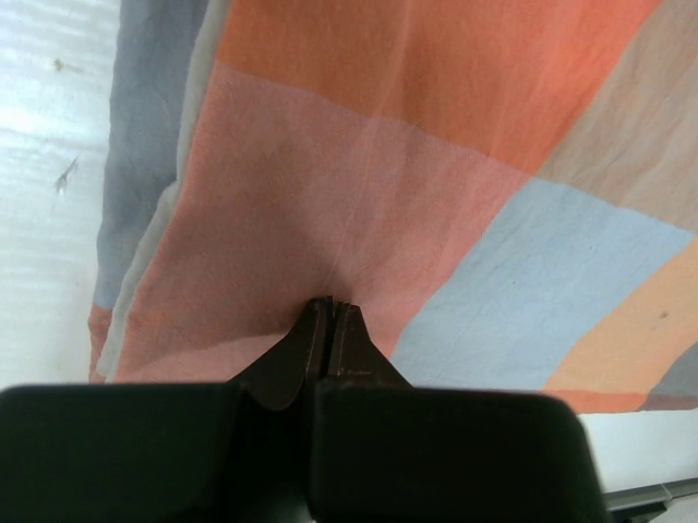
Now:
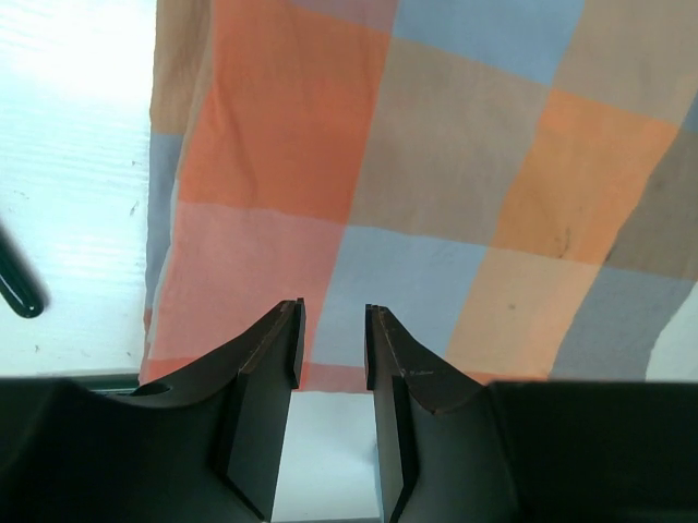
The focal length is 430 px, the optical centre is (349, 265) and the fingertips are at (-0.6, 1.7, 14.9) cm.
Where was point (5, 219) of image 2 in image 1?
out of view
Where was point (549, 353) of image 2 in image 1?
[663, 369]
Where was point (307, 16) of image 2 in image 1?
out of view
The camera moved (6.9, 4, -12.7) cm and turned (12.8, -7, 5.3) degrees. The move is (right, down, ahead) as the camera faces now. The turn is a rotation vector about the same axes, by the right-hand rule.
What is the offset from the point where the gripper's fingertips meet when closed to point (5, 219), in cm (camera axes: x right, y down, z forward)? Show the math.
Match in image 1: out of view, so can't triangulate
Estimated depth ≈ 22.4 cm
Right of the camera ≈ -18.2 cm
Down from the camera ≈ -2.4 cm
Offset = (right, down, depth) - fingertips = (-18.2, -2.4, 22.4) - (-0.6, 1.7, 14.9) = (-17.6, -4.1, 7.5) cm
Between the fingers? no
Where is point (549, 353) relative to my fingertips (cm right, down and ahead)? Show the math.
Match in image 1: (663, 369)
Lens distortion: small
Corrected for the turn = (663, 369) rotated by (-12.8, 7, -5.3) degrees = (799, 458)
Disparity in x = 799 - 549 = 250 px
Pixels from centre = 799 - 349 = 450 px
Depth = (focal length × move right - pixels from centre × move ahead) / disparity = (430 × 6.9 - 450 × (-12.7)) / 250 = (2967 - (-5715)) / 250 = 8682 / 250 = 34.7 cm
Right of the camera = (x - centre x) × depth / focal length = (549 - 349) × 34.7 / 430 = 16.1 cm
Down from the camera = (y - centre y) × depth / focal length = (353 - 265) × 34.7 / 430 = 7.1 cm
Offset = (right, down, depth) - fingertips = (16.1, 7.1, 34.7) - (-0.6, 1.7, 14.9) = (16.7, 5.4, 19.8) cm
Between the fingers? no
